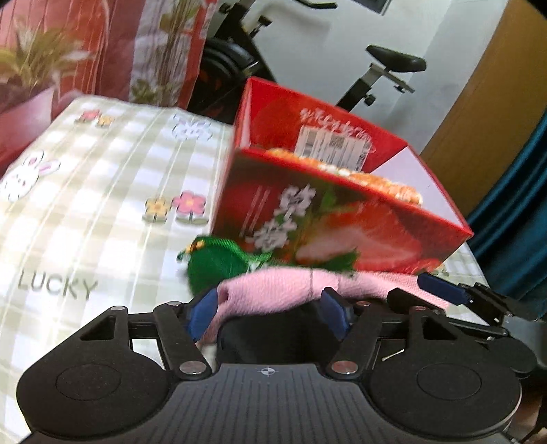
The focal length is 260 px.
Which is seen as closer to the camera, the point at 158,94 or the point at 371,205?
the point at 371,205

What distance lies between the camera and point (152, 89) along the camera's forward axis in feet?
2.175

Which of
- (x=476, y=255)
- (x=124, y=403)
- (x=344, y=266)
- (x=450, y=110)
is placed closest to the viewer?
(x=124, y=403)

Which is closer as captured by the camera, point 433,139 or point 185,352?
point 185,352

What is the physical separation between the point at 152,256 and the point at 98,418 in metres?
0.223

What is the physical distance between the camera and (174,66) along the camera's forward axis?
2.298ft

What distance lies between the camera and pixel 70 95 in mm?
358

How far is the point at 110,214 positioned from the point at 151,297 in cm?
11.3

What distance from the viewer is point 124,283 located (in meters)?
0.207

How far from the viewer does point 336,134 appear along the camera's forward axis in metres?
0.407

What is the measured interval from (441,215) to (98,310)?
1.391 ft

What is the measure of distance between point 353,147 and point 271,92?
0.170 m

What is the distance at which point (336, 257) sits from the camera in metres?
0.275

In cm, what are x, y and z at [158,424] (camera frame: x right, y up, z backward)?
(-2.3, -4.1, -3.6)

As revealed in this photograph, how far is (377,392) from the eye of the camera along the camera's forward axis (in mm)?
47

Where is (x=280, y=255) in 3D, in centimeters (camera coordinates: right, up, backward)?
(0.7, -3.6, -27.0)

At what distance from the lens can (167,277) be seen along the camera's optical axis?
0.230 meters

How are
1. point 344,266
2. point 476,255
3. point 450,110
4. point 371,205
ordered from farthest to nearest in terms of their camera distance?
point 476,255, point 450,110, point 344,266, point 371,205

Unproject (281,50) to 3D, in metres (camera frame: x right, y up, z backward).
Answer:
(0.045, 0.862, -1.079)

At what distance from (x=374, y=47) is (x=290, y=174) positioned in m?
0.949

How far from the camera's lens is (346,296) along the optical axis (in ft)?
0.831

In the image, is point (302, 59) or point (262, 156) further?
point (302, 59)

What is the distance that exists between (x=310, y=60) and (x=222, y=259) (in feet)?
4.072
